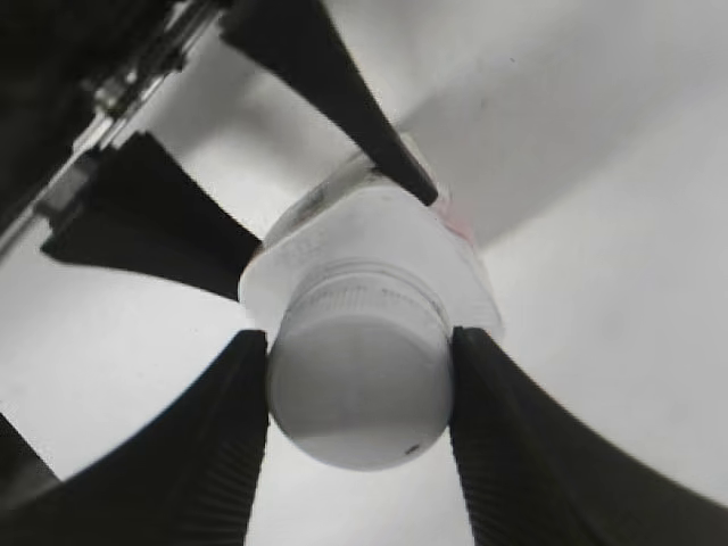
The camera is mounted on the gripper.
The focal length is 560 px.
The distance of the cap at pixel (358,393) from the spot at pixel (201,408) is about 3.4 cm.
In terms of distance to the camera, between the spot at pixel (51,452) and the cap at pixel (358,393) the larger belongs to the spot at pixel (51,452).
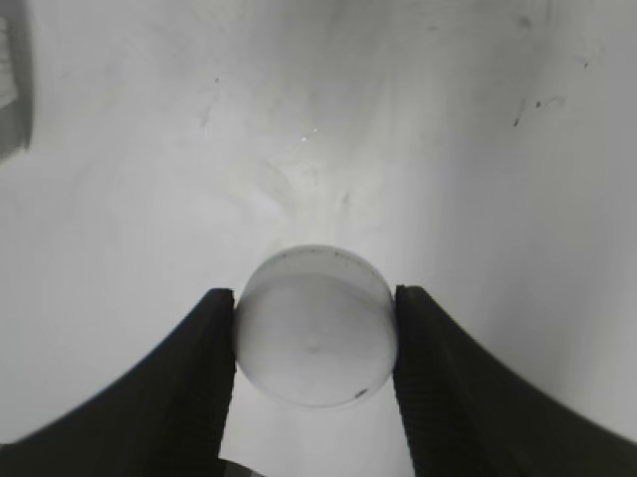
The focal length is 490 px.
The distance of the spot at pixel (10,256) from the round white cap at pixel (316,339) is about 17.7 cm.
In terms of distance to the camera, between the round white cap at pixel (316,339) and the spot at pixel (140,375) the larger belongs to the round white cap at pixel (316,339).
